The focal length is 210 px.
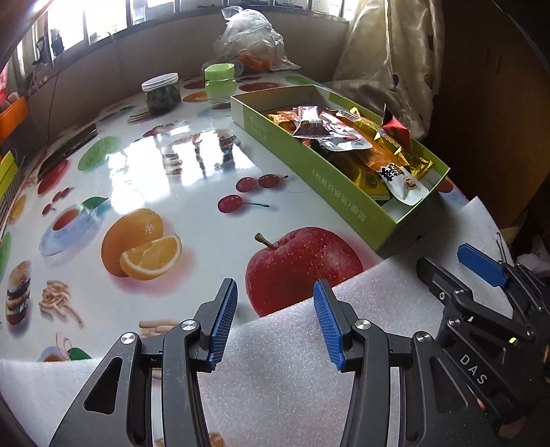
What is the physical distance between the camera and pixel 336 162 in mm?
186

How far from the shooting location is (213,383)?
93 mm

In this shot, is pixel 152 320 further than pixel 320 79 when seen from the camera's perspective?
No

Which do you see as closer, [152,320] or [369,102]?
[152,320]

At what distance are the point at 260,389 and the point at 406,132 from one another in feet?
0.818

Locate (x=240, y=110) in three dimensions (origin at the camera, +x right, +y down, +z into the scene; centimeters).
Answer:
(-4.0, -14.5, 22.3)

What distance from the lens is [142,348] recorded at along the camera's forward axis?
0.206ft

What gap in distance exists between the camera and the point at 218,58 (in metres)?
0.378

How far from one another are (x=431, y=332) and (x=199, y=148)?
28.1cm

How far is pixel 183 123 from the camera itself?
0.258 metres

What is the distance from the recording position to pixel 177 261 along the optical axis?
13.9cm

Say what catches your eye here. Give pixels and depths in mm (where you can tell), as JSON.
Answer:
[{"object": "green cardboard box", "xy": [330, 179], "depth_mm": 157}, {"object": "white foam sheet", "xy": [275, 378], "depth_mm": 96}, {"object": "clear plastic bag", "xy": [251, 38]}, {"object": "white lid", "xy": [161, 80], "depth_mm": 251}, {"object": "green jar", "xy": [220, 83], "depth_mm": 275}]

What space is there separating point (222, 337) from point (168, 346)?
0.025 meters

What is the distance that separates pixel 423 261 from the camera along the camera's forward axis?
0.125 meters

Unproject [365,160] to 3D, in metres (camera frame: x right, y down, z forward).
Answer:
(0.083, -0.063, 0.170)

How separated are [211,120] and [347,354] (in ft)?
0.987

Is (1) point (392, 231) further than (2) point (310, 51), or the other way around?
(2) point (310, 51)

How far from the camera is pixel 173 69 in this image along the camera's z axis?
16.28 inches
